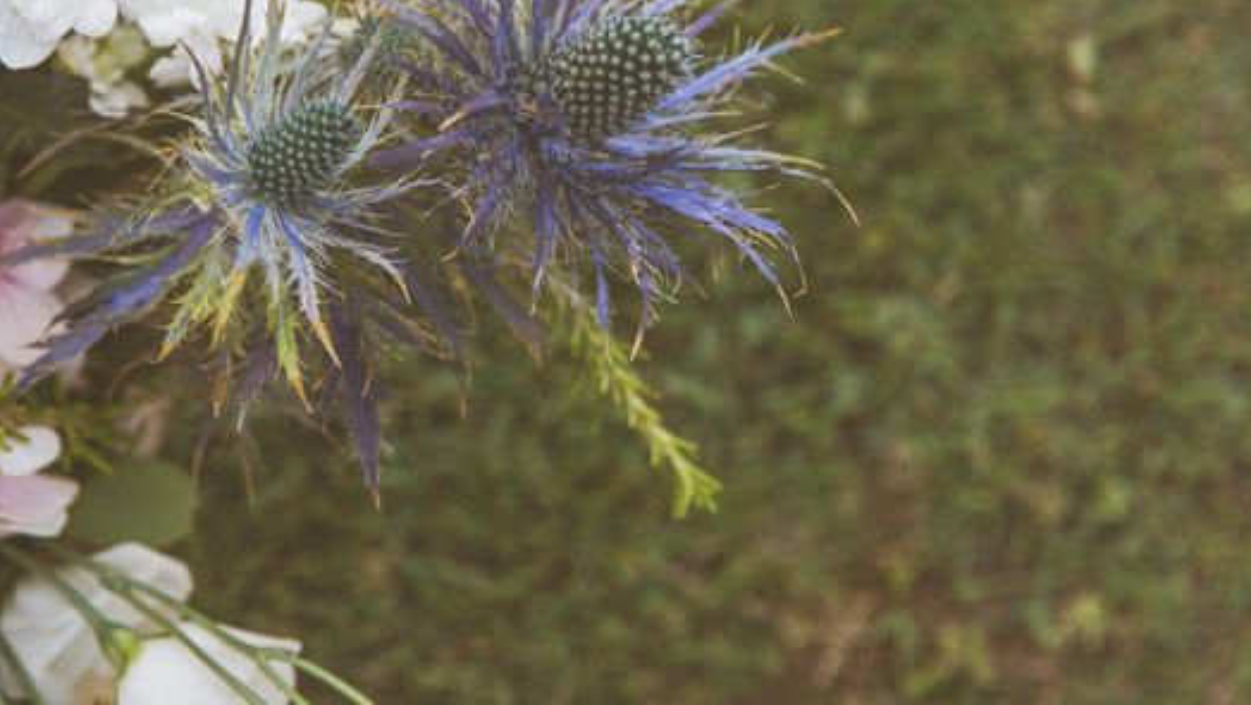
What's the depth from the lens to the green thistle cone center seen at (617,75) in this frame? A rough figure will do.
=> 48 cm
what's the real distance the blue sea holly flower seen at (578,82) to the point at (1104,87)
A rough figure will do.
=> 39 cm
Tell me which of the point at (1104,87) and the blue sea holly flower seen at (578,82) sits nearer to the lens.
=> The blue sea holly flower seen at (578,82)
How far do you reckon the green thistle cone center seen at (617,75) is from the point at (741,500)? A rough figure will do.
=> 34 cm
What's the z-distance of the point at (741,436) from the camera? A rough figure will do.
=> 80 cm
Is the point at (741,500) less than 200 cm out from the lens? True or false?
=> True
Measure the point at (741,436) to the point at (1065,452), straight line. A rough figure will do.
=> 11 cm
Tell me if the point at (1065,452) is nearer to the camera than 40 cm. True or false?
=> False
